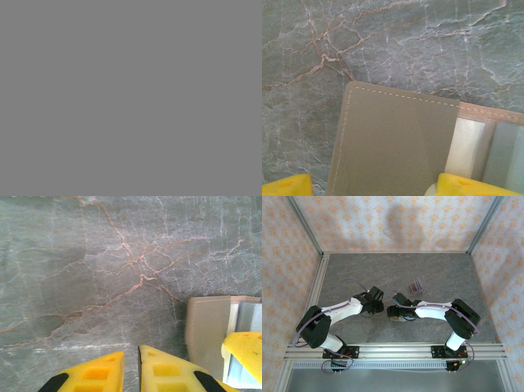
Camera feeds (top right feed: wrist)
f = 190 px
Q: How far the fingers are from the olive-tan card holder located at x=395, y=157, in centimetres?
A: 1.7
